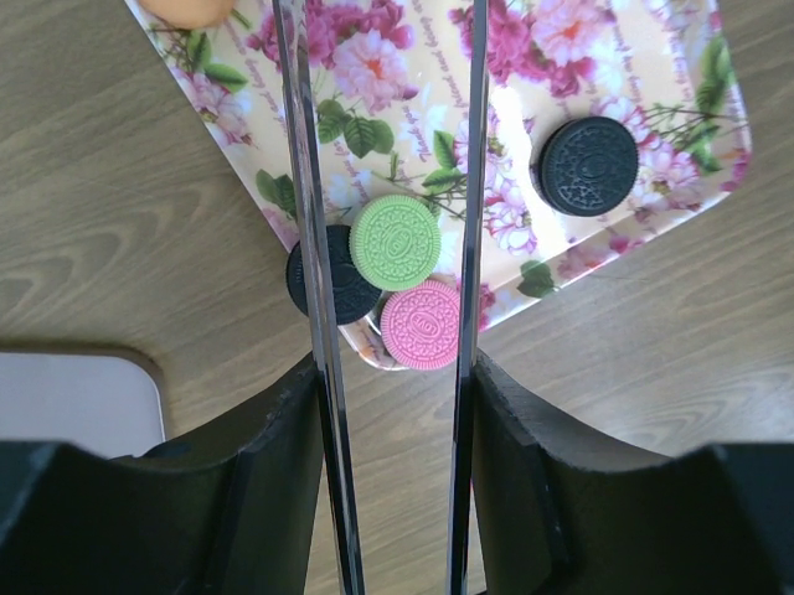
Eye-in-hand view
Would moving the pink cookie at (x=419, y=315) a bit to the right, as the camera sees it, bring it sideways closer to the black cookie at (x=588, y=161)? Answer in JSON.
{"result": "yes"}

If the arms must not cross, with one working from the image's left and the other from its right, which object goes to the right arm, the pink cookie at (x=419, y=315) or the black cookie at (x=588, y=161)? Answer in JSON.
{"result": "the black cookie"}

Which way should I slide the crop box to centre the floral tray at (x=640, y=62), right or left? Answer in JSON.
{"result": "right"}

